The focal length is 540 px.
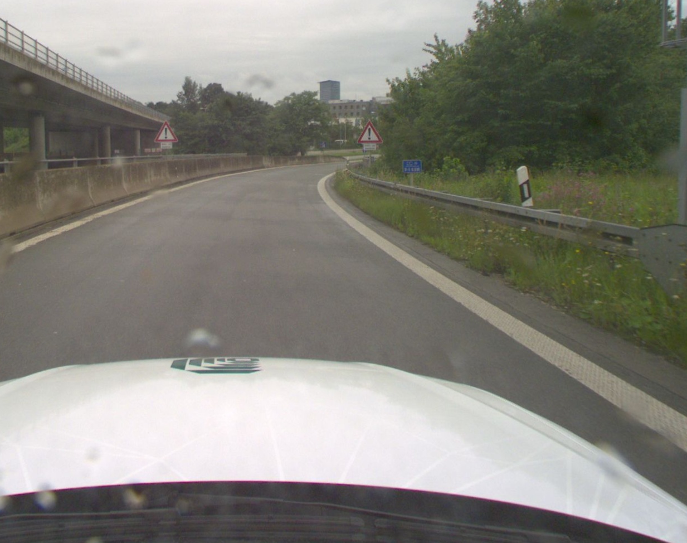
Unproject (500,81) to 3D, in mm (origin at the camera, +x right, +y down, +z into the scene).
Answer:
(6029, -7421, 22435)

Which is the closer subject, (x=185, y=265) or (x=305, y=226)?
(x=185, y=265)

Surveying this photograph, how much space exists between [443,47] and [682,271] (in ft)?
81.3

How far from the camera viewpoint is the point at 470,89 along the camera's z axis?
22.1 meters

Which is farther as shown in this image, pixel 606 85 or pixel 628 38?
pixel 606 85

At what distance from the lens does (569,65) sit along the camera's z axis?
2057cm

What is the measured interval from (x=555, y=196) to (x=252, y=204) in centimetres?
774

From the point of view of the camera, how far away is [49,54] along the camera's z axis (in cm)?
2528

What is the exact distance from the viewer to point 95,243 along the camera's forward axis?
7903mm

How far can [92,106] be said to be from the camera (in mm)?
50967

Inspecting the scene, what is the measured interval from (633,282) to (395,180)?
9.97m

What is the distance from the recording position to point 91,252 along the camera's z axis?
727 cm

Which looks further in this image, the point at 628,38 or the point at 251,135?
the point at 251,135

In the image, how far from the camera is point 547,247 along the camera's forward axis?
24.4 ft

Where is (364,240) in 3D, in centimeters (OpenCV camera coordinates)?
(29, -54, 965)

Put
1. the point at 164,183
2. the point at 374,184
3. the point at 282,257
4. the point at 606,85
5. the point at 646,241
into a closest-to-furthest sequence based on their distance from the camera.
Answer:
the point at 646,241, the point at 282,257, the point at 374,184, the point at 164,183, the point at 606,85

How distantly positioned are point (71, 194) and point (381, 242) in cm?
689

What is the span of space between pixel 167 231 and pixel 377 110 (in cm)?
1960

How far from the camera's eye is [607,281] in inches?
246

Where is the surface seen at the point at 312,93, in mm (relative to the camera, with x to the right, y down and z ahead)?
(-3923, -22878, 70166)

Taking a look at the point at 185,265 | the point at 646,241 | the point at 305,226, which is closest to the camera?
the point at 646,241

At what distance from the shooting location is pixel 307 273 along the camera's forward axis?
6921mm

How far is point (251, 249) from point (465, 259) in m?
3.01
